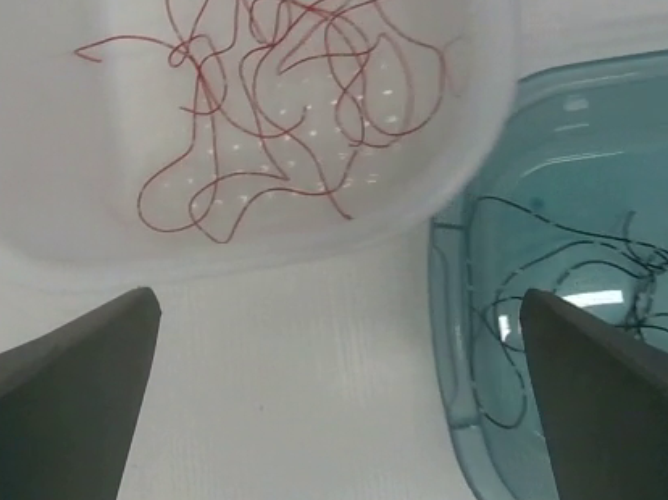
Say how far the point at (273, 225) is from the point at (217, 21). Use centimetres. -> Just about 15.2 centimetres.
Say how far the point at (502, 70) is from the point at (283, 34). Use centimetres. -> Just about 21.5 centimetres.
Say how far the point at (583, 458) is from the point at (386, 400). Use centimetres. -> Just about 29.8 centimetres.
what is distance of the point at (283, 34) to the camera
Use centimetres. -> Estimated at 43.1 centimetres.
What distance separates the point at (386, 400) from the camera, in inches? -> I'd say 16.0 inches.
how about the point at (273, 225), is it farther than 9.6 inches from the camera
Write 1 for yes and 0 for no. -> 1
